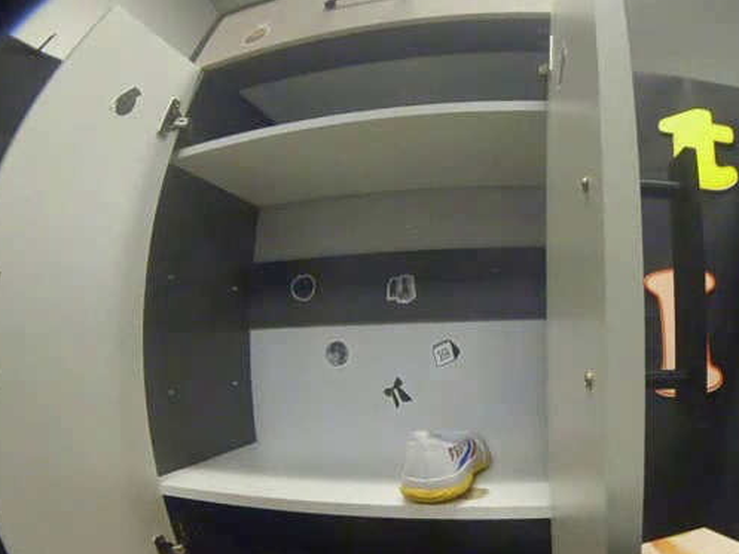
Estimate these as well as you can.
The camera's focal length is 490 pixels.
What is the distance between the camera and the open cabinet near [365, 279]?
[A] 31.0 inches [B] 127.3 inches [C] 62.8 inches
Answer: A
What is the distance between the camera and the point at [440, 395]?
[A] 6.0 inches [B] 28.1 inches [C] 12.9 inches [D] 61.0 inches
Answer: B
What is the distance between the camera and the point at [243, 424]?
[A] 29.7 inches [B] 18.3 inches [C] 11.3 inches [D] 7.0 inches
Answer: A
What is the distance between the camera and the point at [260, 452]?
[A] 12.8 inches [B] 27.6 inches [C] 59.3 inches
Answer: B
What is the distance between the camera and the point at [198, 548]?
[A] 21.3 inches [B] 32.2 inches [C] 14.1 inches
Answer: A
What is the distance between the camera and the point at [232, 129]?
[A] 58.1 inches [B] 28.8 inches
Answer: B
